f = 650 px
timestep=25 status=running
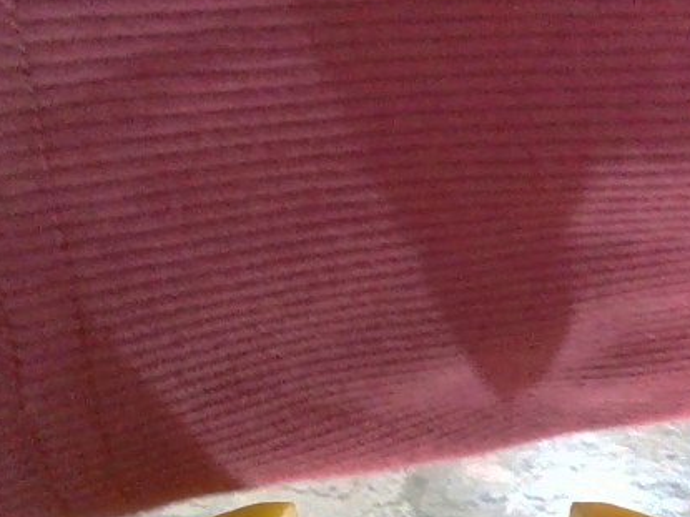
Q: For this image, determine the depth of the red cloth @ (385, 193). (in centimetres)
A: 7.0 cm
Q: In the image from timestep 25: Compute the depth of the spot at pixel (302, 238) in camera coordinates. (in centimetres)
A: 7.2 cm
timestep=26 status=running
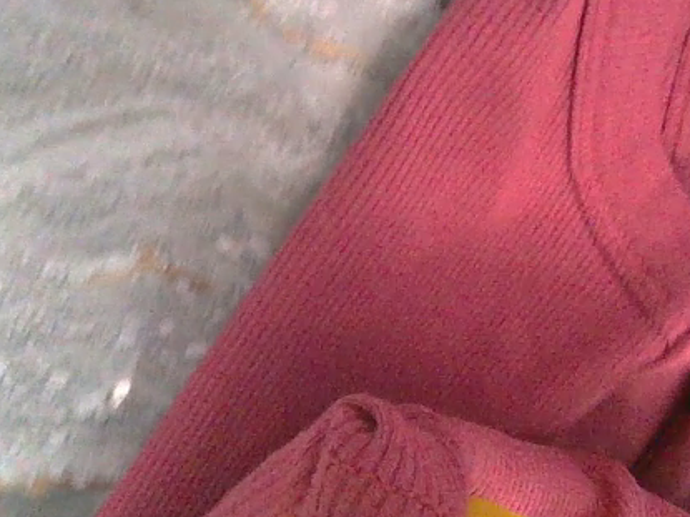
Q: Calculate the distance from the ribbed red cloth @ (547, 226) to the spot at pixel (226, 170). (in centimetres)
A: 6.4 cm
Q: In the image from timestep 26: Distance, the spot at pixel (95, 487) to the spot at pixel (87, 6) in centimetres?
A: 9.2 cm
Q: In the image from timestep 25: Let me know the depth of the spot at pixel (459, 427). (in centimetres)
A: 8.7 cm
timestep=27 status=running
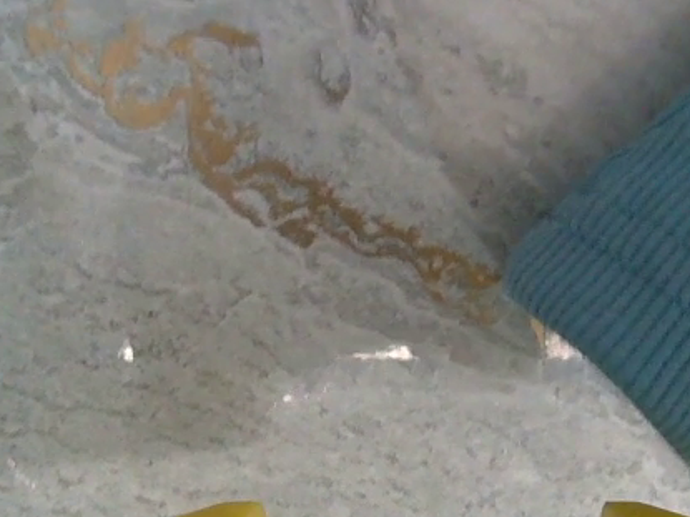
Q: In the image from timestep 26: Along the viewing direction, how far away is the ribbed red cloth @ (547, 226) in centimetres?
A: 13.0 cm
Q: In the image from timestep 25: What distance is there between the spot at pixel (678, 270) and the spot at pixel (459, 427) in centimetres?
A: 3.5 cm
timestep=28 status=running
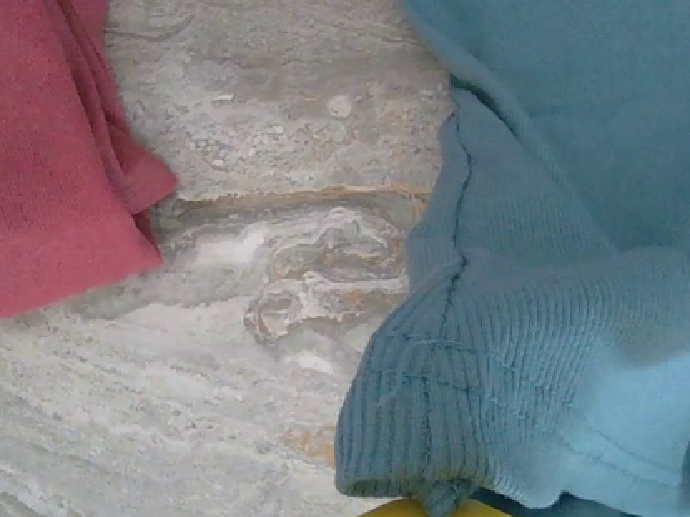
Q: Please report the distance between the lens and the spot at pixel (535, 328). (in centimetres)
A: 11.1 cm
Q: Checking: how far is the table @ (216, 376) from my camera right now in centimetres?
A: 31.3 cm
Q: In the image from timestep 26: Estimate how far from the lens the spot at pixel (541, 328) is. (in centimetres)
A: 13.8 cm
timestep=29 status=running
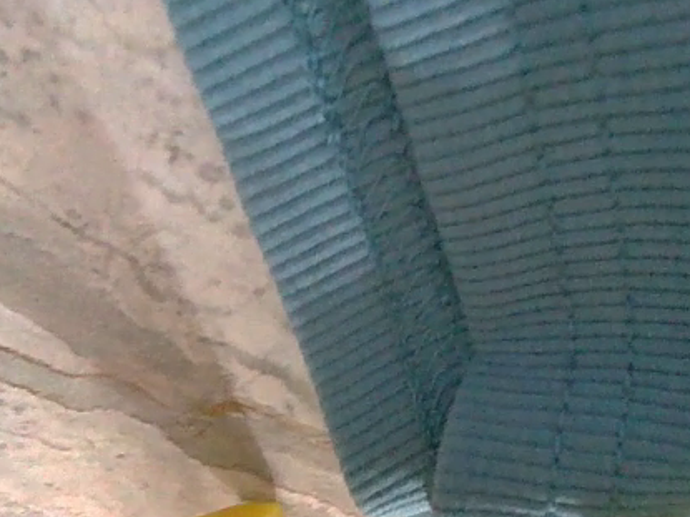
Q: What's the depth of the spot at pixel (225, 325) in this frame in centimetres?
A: 7.7 cm
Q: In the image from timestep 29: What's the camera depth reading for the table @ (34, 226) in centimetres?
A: 7.3 cm
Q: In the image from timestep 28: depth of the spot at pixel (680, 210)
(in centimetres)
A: 25.6 cm
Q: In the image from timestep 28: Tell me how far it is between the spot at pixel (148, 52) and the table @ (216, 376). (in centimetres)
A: 15.2 cm
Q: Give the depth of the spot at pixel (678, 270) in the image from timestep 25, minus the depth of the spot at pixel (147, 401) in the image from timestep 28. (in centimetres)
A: -24.5 cm
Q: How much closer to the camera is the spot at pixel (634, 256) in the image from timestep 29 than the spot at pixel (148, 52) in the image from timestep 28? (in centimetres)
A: 25.2 cm
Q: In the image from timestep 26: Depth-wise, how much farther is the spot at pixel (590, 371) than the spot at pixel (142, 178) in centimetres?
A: 3.0 cm
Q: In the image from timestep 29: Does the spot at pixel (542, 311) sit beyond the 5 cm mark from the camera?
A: yes
